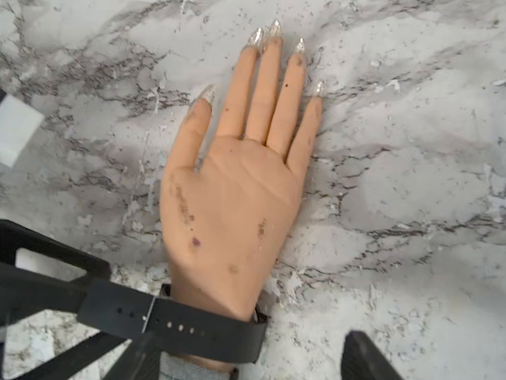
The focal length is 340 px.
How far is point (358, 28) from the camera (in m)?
0.252
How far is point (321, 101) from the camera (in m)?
0.243
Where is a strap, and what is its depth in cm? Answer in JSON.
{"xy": [130, 313], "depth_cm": 16.3}
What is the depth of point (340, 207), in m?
0.220
